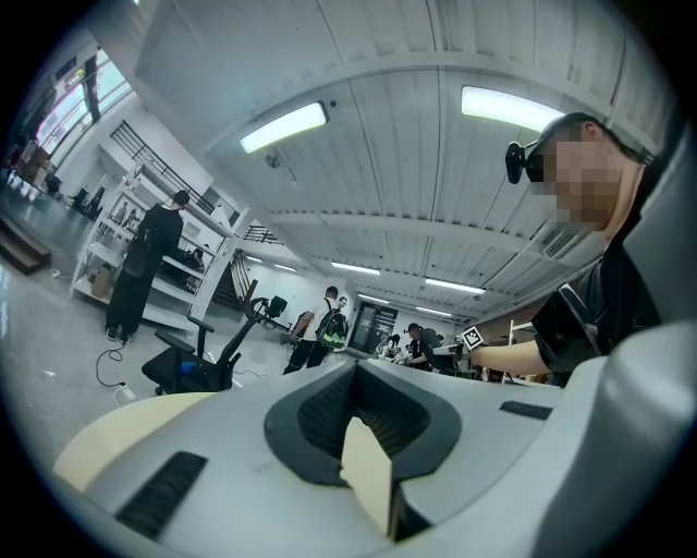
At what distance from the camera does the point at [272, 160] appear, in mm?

About 1589 millimetres.

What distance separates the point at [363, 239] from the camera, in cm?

About 332.4 centimetres.

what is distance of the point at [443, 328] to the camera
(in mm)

About 5219 millimetres.

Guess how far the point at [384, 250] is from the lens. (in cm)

About 345.1 centimetres.

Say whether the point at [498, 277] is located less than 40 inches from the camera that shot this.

No.

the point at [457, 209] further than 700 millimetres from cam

Yes.

